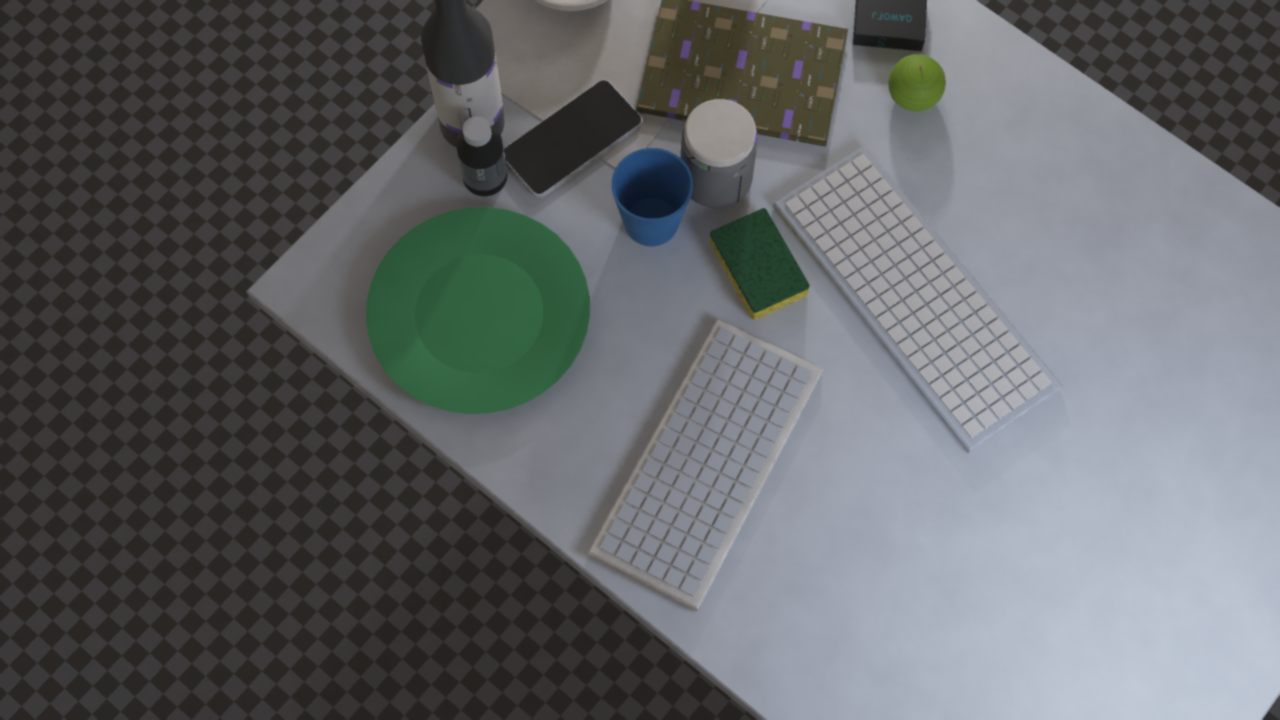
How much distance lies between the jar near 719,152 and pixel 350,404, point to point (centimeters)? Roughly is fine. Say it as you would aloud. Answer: ninety-five centimetres
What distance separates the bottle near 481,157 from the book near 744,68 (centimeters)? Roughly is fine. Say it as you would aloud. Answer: thirty-four centimetres
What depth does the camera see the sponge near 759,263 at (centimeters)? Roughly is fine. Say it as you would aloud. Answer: one hundred ninety-two centimetres
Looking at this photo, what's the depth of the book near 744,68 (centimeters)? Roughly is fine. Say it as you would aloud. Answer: two hundred two centimetres
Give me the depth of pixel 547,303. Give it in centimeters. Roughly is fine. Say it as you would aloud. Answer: one hundred ninety-two centimetres
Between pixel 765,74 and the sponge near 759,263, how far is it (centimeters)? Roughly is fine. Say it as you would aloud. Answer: twenty-five centimetres
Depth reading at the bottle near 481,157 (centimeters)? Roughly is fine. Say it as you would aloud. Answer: one hundred ninety centimetres
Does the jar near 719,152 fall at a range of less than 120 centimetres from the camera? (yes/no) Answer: no
